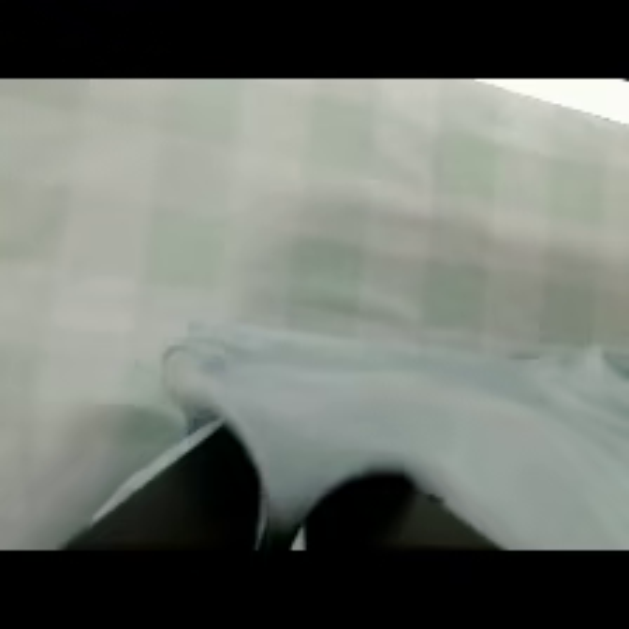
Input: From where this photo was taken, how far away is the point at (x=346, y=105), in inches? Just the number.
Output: 14.8
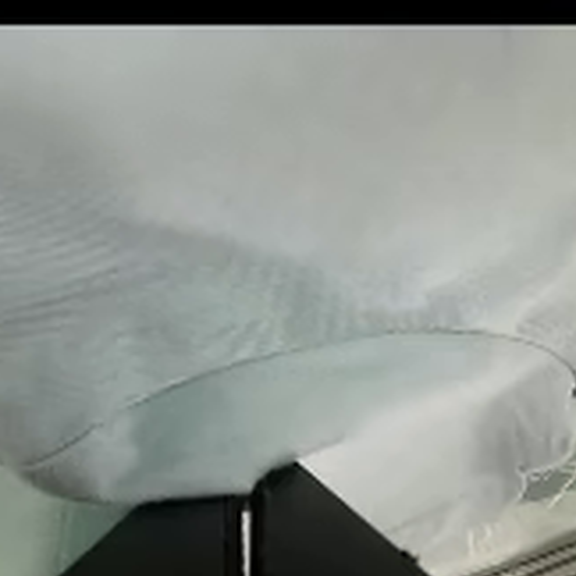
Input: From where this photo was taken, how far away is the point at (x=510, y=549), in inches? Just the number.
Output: 15.3
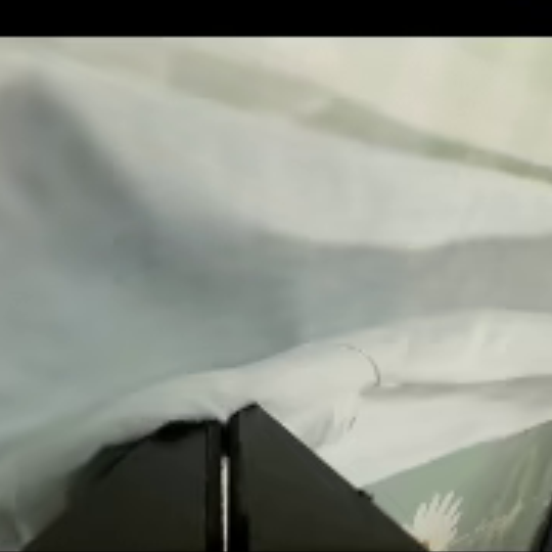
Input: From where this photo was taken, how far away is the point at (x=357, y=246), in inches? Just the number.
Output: 13.4
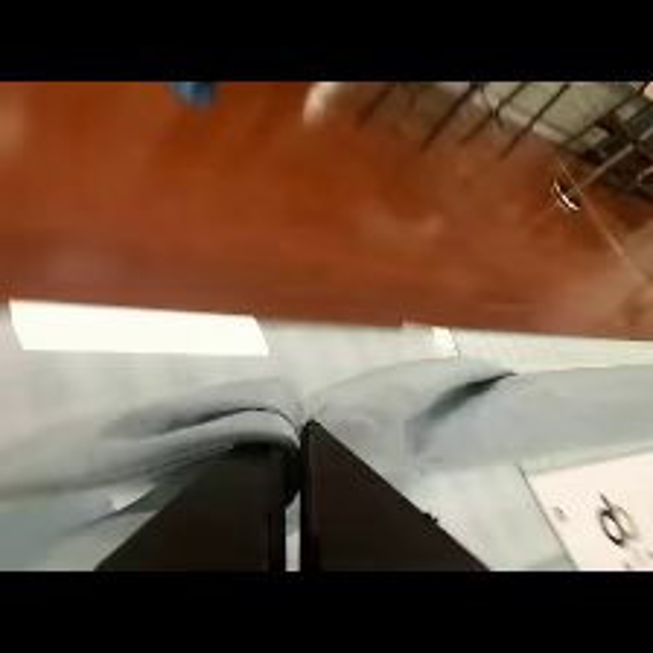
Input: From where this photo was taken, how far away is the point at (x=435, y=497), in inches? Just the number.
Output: 35.7
